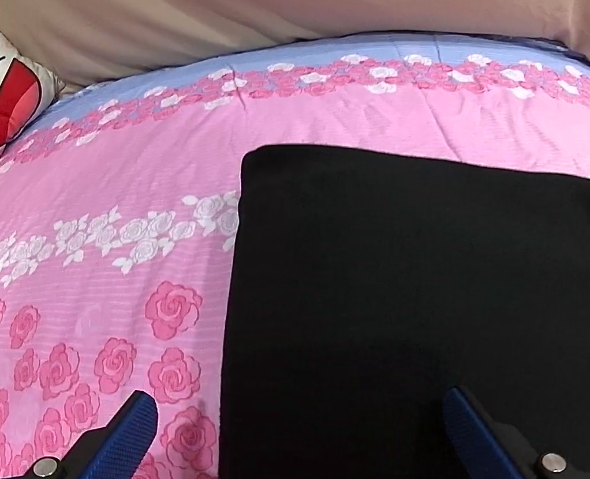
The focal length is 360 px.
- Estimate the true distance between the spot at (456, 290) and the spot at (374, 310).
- I'd say 36 mm.
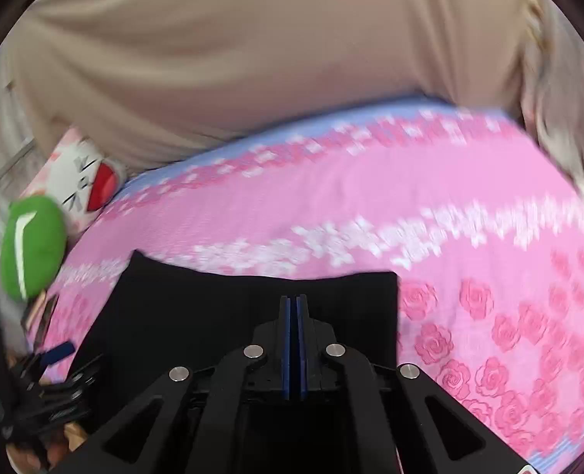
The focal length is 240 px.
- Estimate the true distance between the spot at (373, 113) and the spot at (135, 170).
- I'd say 788 mm.
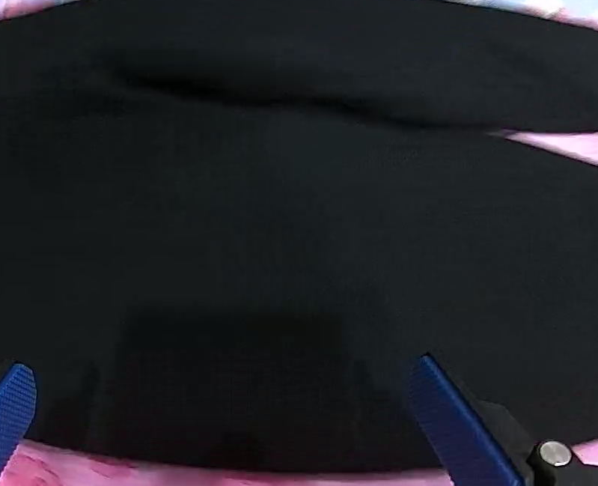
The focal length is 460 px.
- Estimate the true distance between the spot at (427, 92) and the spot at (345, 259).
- I'd say 125 mm.
